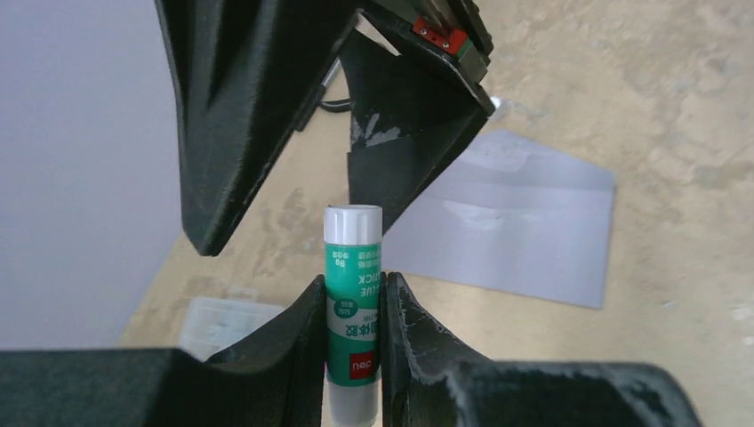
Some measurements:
Give me the width of the small white round cap at (352, 220), please. Answer in m.

0.013

How long is the small white round cap at (352, 220), measured along its longest visible side? Answer in m.

0.019

Which one is farther, camera-wise: the envelope or the small white round cap at (352, 220)?

envelope

Kindly provide the distance between the envelope at (503, 227) and the small white round cap at (352, 220). Answer in m.

0.292

